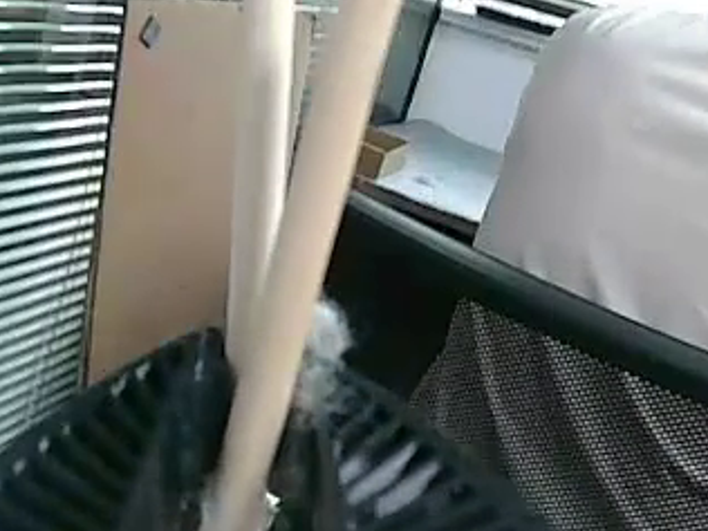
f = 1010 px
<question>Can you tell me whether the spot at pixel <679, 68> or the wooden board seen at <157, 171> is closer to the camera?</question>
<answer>The spot at pixel <679, 68></answer>
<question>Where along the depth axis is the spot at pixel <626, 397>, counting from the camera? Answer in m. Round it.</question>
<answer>0.75 metres</answer>
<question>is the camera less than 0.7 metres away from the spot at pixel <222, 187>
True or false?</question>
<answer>False</answer>
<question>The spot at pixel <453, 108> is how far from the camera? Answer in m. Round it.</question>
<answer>2.13 metres</answer>
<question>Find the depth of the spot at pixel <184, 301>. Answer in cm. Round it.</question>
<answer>131 centimetres</answer>
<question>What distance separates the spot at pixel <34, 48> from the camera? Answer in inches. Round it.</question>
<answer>43 inches</answer>
